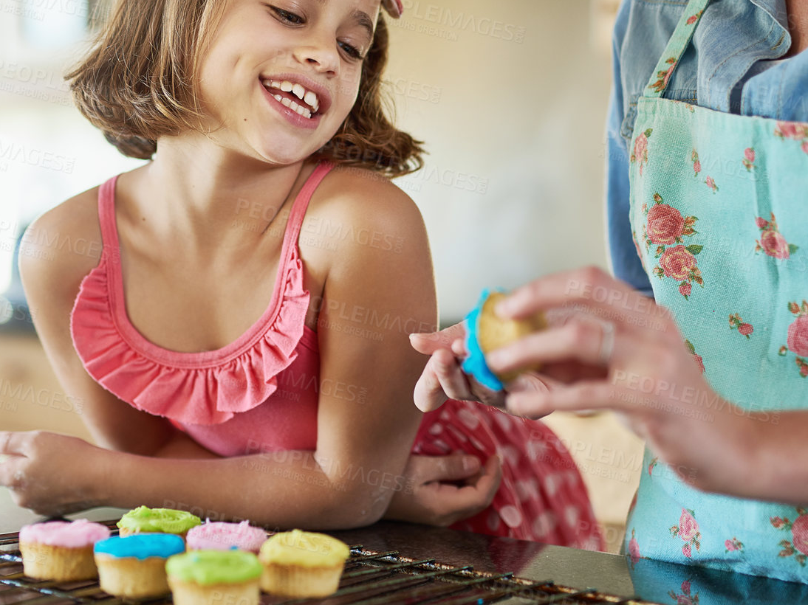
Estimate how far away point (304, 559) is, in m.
0.75
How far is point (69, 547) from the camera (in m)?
0.78
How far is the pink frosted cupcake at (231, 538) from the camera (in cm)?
81.5
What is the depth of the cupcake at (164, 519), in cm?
87.1
